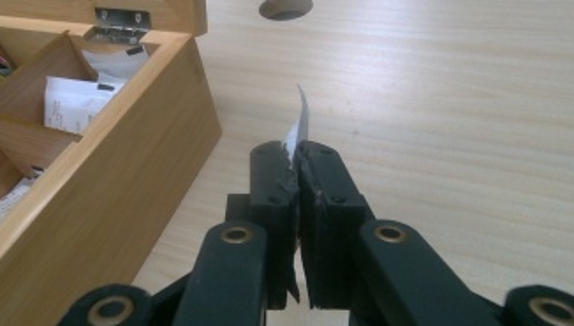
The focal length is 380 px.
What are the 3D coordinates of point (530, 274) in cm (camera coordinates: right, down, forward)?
(10.7, 4.9, 18.0)

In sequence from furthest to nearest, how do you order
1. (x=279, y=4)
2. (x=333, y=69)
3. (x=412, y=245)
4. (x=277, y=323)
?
(x=279, y=4) → (x=333, y=69) → (x=277, y=323) → (x=412, y=245)

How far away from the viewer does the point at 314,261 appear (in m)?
0.080

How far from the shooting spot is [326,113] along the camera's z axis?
0.833 ft

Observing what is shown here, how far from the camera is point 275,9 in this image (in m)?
0.364

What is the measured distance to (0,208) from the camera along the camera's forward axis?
16.3 cm

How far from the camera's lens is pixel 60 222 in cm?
13.5

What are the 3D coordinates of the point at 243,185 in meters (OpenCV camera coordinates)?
(-0.025, 0.013, 0.221)

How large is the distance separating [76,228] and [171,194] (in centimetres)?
6.4

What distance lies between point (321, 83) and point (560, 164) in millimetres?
146

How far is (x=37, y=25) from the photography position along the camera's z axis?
0.703 feet

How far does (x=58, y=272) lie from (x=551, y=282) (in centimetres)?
20.4

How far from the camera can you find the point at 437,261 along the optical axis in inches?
2.58

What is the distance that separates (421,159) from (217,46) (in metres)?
0.189

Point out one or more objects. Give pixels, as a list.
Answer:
- white packet [298, 124]

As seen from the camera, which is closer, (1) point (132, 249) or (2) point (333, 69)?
(1) point (132, 249)

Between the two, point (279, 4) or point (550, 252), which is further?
point (279, 4)

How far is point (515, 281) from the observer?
0.586 ft
